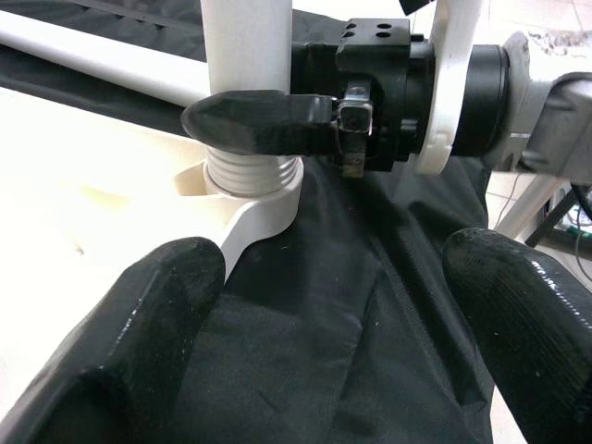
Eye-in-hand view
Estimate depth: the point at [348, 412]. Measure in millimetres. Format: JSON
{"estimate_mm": 175}
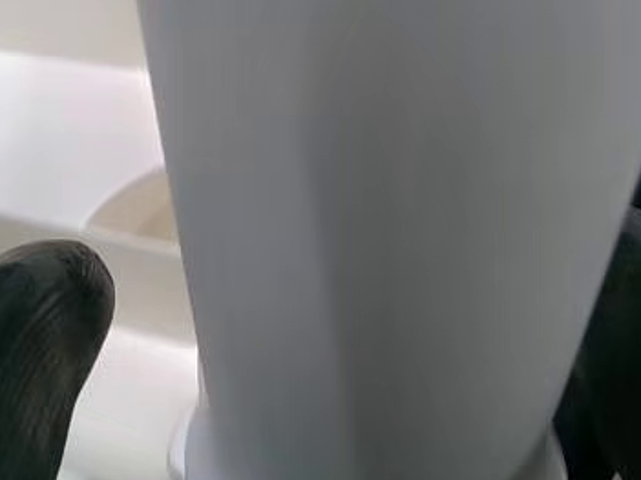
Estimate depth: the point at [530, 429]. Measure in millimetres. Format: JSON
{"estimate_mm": 67}
